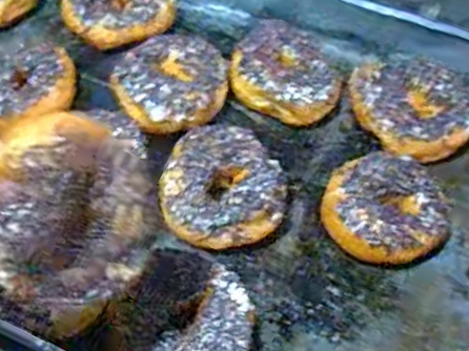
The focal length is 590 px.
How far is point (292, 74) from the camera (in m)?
0.515
